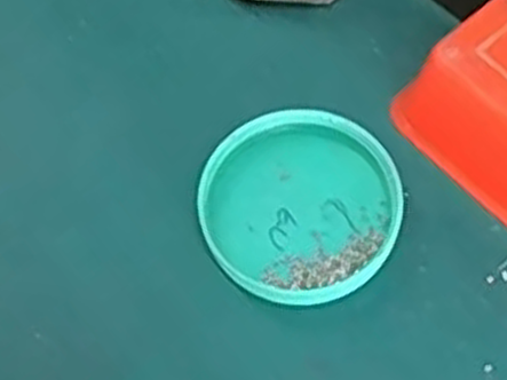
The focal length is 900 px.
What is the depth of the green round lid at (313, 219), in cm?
30.7
